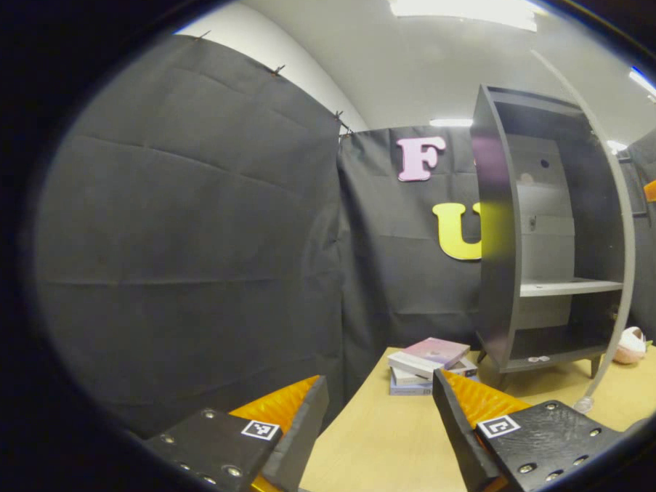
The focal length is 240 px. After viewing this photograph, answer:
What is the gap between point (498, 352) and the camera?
1.305 ft

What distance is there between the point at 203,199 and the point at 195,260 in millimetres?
206

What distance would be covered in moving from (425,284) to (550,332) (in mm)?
617

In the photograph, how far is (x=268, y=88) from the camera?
0.815 metres

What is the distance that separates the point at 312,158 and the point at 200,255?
31.24 inches

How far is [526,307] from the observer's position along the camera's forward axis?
21.13 inches

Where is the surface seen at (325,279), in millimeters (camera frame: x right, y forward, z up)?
(-16, 1089, -179)

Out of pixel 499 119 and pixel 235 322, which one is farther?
pixel 235 322

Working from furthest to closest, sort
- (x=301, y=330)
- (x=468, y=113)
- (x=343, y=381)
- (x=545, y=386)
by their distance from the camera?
1. (x=468, y=113)
2. (x=343, y=381)
3. (x=301, y=330)
4. (x=545, y=386)

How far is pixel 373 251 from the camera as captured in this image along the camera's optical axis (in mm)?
1123

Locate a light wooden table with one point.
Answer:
(375, 440)

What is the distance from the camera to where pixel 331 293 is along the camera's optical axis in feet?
3.642

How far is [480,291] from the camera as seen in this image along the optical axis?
0.654 meters

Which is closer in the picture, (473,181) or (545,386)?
(545,386)

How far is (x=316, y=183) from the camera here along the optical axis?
1.136 meters

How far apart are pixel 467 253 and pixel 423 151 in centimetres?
72.7

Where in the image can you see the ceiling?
[418,69]

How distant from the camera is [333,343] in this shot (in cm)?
106.2

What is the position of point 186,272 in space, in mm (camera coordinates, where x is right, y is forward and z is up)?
(-409, 569, -80)
